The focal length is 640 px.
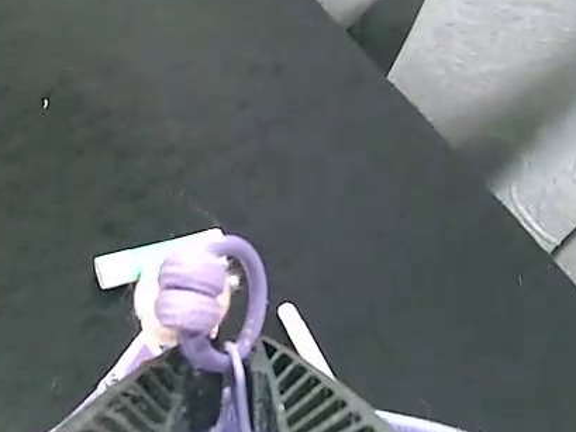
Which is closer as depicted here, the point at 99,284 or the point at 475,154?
the point at 99,284

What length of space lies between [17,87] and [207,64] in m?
0.148

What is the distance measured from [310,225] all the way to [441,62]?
0.715 ft

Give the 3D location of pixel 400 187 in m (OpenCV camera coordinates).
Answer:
(0.089, -0.022, 0.506)

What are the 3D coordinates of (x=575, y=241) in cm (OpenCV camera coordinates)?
(26.3, 2.4, 59.5)

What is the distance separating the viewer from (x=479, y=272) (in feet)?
1.577

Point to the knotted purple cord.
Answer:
(195,291)

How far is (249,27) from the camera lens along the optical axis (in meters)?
0.557

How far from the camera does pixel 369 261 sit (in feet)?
1.515

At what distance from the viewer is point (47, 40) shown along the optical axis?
0.490 metres

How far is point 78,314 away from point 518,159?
411 mm

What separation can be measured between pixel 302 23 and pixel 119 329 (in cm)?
32.7

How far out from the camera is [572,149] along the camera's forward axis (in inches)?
21.77

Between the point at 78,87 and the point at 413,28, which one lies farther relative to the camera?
the point at 413,28

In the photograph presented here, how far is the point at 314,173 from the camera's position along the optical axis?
0.494 m

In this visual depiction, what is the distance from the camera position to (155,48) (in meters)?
0.518

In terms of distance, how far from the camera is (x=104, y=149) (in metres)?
0.456
